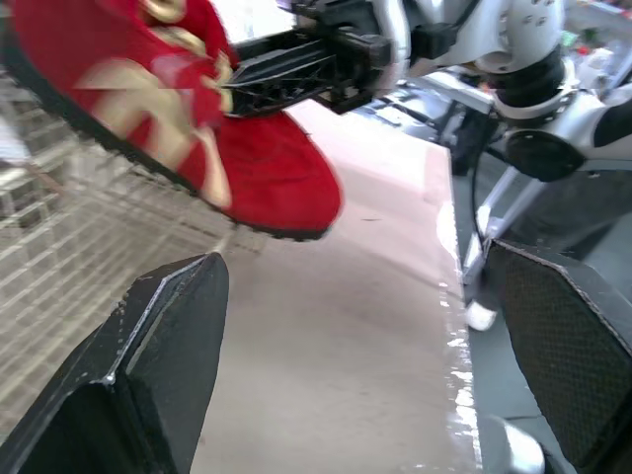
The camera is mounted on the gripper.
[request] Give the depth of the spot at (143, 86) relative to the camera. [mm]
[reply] The camera is 147 millimeters from the spot at (143, 86).
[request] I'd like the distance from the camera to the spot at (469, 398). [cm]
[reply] About 29.3 centimeters from the camera.
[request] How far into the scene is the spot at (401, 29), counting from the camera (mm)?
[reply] The camera is 196 millimeters from the spot at (401, 29).
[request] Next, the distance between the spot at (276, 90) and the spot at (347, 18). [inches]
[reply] roughly 1.9 inches
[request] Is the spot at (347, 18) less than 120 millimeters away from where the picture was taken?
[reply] No.
